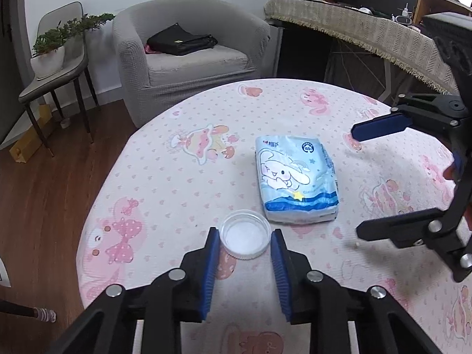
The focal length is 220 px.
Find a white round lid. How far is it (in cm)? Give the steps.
Pixel: (245, 239)
Edges: (227, 216), (263, 253)
Size in the image = √((263 − 227)² + (253 − 216)²) = 52 px
Physical size ≈ 3.2 cm
Depth = focal length × physical size ÷ size in the image = 220 × 3.2 ÷ 52 = 13.5 cm
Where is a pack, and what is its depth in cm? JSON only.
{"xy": [296, 179], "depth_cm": 15.0}
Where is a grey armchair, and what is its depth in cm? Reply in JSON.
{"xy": [206, 67], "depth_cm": 82.2}
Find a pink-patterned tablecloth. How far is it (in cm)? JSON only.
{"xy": [183, 193], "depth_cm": 15.2}
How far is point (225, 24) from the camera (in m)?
0.93
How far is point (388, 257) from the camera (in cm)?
12.5
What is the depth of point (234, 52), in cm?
92.1
